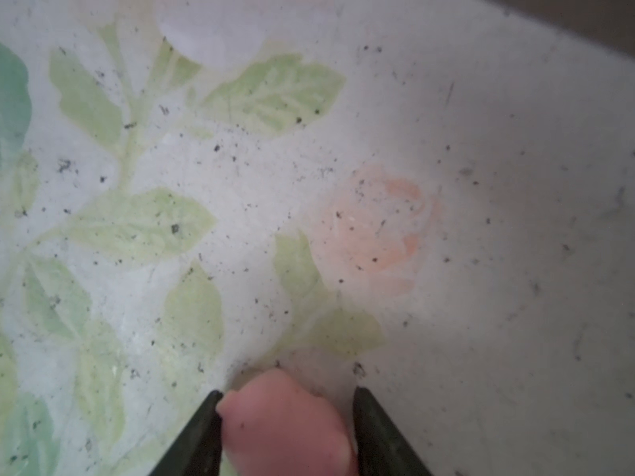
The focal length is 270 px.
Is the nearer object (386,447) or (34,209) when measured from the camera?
(386,447)

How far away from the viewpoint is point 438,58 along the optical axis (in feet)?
0.358

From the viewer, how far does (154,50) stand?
0.104m

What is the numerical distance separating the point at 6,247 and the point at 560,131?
8.57 inches

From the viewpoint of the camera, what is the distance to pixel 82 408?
9.2cm

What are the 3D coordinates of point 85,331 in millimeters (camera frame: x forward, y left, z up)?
(94, 92, -35)

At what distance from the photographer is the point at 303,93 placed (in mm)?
106

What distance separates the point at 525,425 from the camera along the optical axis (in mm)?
101

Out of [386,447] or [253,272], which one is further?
[253,272]

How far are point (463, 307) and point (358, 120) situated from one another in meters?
0.076

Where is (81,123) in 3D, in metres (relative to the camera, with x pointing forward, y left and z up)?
(0.100, 0.096, 0.043)

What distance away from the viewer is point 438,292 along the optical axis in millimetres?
103

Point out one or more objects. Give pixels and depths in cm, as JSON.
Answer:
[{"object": "pink pig", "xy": [286, 428], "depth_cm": 7.5}]

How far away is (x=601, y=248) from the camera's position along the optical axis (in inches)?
4.22

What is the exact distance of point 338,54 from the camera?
10.7cm

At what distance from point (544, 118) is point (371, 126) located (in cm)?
6.2

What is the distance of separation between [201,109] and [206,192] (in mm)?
31
